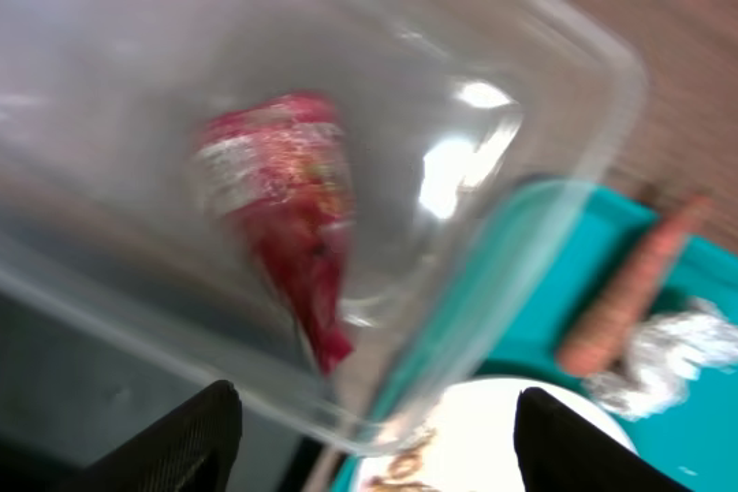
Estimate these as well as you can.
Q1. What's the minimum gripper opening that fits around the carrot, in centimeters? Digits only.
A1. 2.3

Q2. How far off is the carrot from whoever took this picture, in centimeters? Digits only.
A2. 25.3

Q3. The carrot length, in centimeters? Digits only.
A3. 12.0

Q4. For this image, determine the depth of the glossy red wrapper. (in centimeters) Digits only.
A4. 21.2

